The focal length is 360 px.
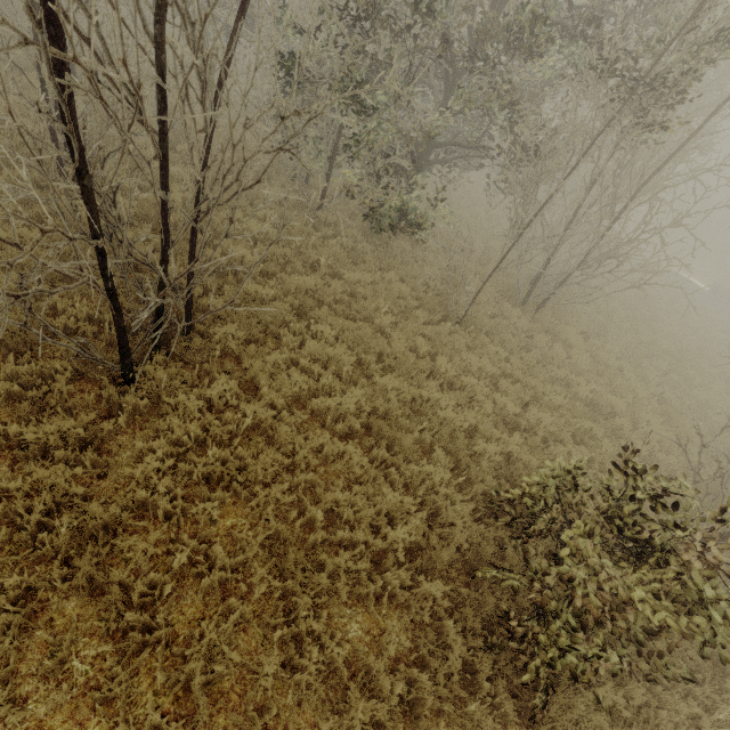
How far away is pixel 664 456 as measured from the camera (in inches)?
363

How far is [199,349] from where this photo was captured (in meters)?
6.38

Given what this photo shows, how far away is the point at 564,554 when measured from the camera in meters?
3.77

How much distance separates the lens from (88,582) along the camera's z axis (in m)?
3.73

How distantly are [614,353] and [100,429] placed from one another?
1502cm

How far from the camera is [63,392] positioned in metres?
4.62

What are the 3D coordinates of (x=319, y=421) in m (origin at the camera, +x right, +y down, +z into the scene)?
(-0.78, 0.97, 6.30)

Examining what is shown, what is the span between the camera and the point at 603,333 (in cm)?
1325

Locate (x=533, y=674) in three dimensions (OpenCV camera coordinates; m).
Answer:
(1.71, 3.15, 3.71)

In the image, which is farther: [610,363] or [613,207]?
[610,363]

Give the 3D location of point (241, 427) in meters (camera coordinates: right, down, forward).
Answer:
(-1.81, 0.91, 5.34)

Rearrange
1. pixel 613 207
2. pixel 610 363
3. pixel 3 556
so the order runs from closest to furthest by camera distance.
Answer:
1. pixel 3 556
2. pixel 613 207
3. pixel 610 363

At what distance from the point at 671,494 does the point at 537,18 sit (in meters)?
8.26

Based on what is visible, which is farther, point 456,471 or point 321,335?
point 321,335

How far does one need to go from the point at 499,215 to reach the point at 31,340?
69.2 ft

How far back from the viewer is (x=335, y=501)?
5.20 meters

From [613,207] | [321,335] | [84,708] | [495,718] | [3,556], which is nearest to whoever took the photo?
[84,708]

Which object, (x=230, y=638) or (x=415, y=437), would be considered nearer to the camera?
(x=230, y=638)

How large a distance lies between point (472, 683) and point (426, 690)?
36.0 inches

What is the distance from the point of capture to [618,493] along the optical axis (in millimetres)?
4312

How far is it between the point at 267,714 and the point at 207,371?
4475 mm

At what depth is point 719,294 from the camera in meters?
30.9

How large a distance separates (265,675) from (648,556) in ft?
14.2
